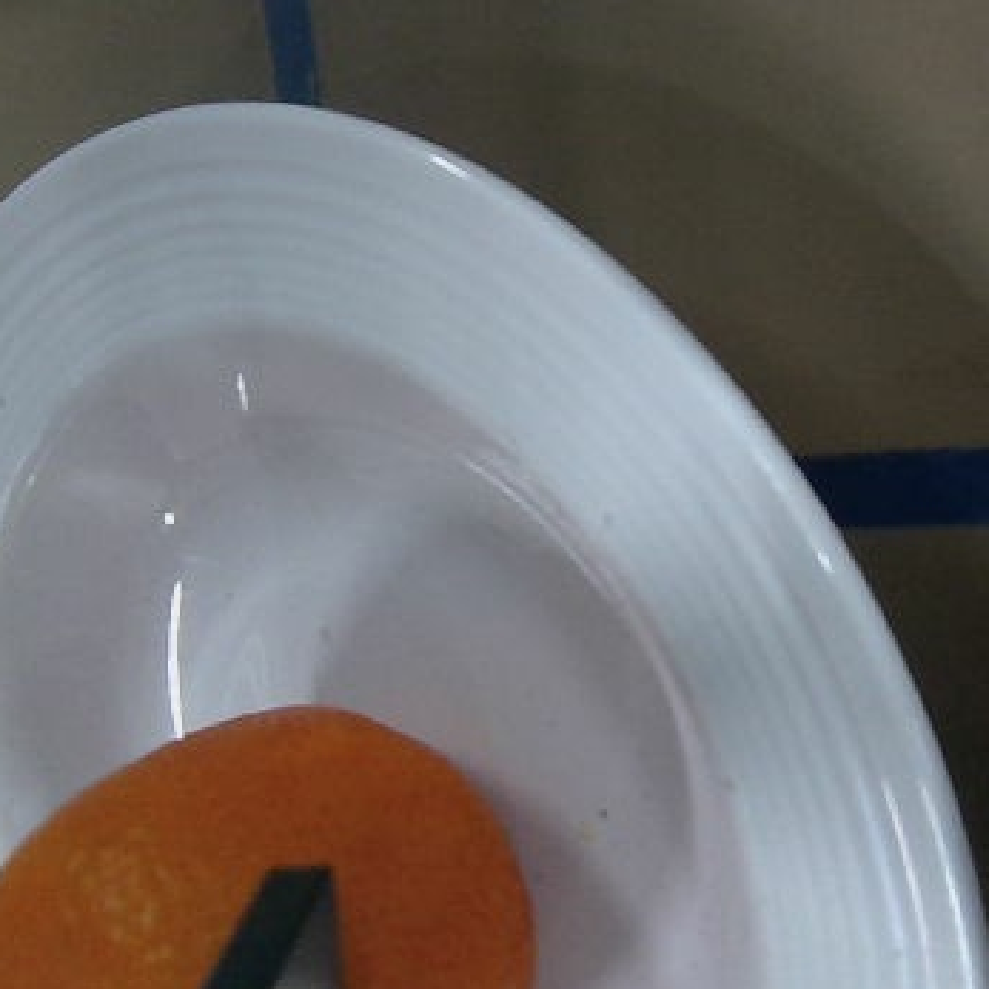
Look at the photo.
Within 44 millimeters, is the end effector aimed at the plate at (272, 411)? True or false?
false
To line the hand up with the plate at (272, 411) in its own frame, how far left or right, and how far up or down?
left: 68 millimeters / up: 52 millimeters
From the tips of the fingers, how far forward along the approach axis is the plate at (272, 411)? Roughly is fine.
~50 millimeters
